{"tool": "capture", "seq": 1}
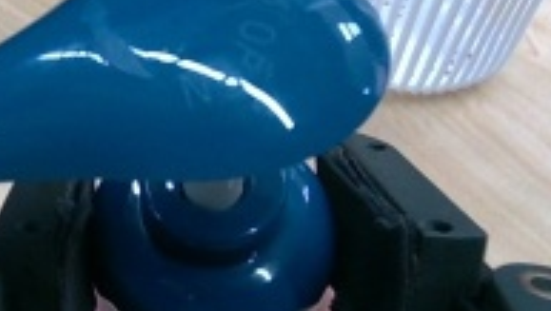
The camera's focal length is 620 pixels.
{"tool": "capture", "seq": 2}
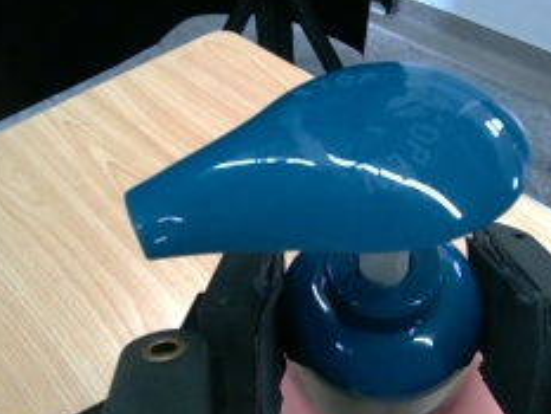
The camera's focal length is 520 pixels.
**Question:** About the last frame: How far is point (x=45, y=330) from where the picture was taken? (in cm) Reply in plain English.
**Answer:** The camera is 33.8 cm from point (x=45, y=330).

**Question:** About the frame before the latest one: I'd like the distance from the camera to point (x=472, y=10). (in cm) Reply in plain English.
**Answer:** Depth: 27.1 cm.

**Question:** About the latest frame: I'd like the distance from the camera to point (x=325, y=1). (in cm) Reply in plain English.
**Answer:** About 141.0 cm from the camera.

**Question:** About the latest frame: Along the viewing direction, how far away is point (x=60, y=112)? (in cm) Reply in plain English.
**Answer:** Approximately 49.4 cm.

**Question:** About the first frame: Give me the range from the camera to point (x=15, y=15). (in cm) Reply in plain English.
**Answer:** It's 34.4 cm away.

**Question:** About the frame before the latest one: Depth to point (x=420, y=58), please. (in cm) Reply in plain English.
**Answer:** 29.9 cm from the camera.

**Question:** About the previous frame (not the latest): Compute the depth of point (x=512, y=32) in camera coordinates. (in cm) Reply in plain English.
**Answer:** Around 30.1 cm.

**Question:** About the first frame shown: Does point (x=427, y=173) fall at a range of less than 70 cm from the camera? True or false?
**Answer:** True.

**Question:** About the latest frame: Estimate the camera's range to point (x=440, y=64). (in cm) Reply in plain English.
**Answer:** About 163.0 cm from the camera.

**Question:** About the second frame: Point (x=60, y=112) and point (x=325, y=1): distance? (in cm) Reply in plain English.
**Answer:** They're about 108.3 cm apart.

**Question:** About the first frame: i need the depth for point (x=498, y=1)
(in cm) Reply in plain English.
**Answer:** Its depth is about 27.1 cm.

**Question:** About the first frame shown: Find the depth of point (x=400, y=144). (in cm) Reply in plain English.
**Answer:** I'd estimate 30.8 cm.

